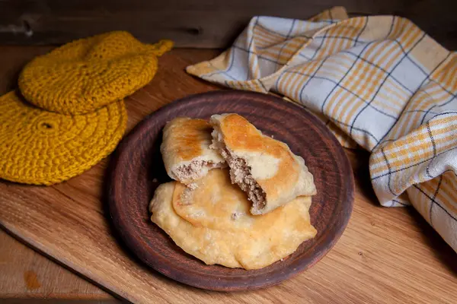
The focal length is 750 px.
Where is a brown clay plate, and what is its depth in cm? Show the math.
Pixel: (151, 173)
Opposite edges: (108, 201), (350, 173)
Apparent size = √((350 − 108)² + (201 − 173)²) = 244 px
True size ≈ 24.0 cm
Depth = focal length × true size / apparent size = 750 × 24.0 / 244 = 73.8 cm
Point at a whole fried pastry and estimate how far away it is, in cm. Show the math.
Pixel: (228, 223)
Opposite edges: (149, 207), (314, 235)
Apparent size = √((314 − 149)² + (235 − 207)²) = 167 px
True size ≈ 15.3 cm
Depth = focal length × true size / apparent size = 750 × 15.3 / 167 = 68.7 cm
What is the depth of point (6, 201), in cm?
74.1
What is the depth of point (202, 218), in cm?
68.5
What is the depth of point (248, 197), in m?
0.69
